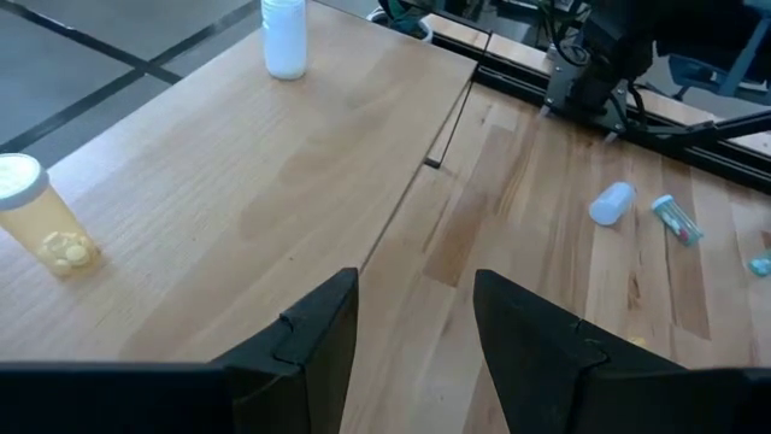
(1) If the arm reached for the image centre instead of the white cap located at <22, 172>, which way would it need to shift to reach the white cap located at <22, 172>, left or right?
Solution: Left.
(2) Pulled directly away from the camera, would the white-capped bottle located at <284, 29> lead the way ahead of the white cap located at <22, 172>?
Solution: Yes.
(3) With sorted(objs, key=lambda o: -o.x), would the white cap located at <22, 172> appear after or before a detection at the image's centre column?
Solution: After.
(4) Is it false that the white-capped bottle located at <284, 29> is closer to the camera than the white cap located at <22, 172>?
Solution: Yes.
